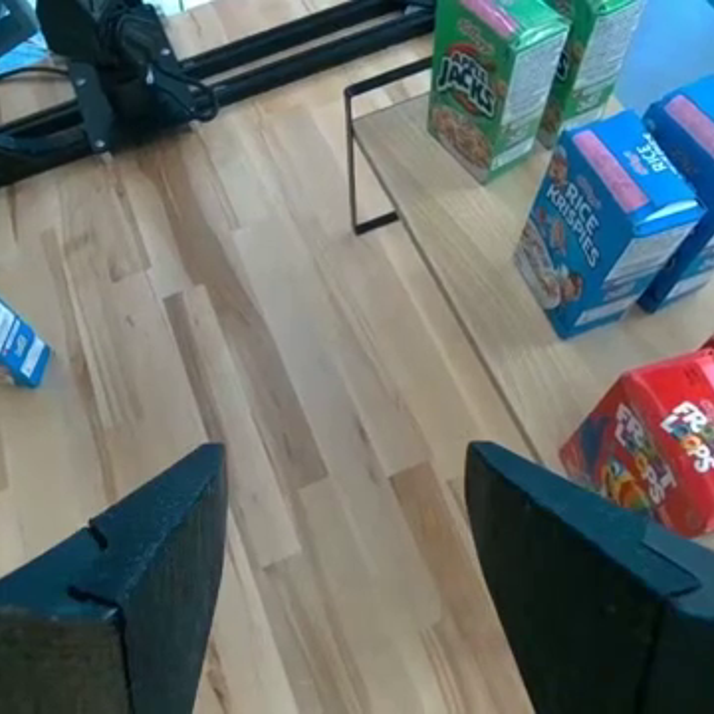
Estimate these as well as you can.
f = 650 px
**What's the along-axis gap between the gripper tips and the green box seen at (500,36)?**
32.6 cm forward.

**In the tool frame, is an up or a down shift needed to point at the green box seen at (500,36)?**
Go up.

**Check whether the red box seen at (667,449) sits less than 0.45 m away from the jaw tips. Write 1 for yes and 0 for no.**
1

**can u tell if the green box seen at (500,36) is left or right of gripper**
Right, I think.

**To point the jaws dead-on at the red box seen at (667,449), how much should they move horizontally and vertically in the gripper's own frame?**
Move the gripper 14.6 cm right and 7.5 cm down.

